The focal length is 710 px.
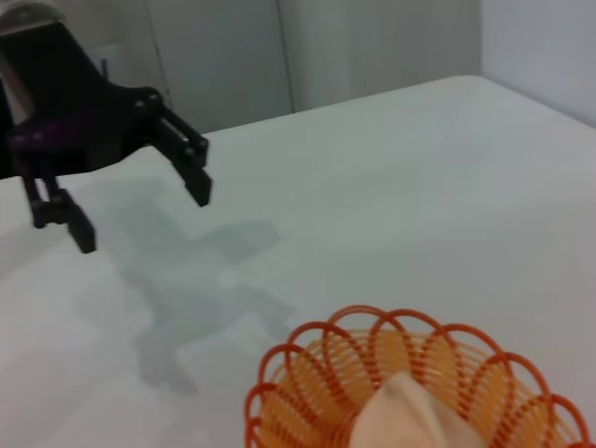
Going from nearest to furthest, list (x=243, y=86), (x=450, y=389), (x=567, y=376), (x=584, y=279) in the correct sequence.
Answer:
(x=450, y=389) → (x=567, y=376) → (x=584, y=279) → (x=243, y=86)

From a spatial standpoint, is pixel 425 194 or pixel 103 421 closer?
pixel 103 421

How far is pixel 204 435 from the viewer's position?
398mm

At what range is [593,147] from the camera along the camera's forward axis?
0.676 m

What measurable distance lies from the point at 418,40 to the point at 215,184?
2.008ft

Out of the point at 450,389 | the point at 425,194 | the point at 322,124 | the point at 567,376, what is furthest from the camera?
the point at 322,124

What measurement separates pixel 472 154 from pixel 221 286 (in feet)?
0.973

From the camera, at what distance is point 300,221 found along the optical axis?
604mm

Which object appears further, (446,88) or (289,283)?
(446,88)

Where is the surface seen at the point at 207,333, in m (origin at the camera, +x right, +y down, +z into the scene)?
(-0.061, 0.074, 0.478)

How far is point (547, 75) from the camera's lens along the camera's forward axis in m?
0.766

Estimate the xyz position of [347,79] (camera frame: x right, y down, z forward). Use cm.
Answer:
(10.4, -30.4, 151.1)

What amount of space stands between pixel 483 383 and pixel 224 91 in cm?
161.9

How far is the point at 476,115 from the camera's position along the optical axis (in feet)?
2.530

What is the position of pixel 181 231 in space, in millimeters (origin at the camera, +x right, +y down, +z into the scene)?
(-100, 6, 609)

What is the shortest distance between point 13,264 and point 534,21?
57.0cm

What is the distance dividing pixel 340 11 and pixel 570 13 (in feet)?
2.566

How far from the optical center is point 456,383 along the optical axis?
35.7cm

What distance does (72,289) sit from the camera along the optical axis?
54.3 cm

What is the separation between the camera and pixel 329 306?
493 mm

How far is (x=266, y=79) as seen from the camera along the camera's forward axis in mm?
1888

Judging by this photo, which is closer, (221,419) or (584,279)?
(221,419)

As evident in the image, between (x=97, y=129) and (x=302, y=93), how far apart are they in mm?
1486
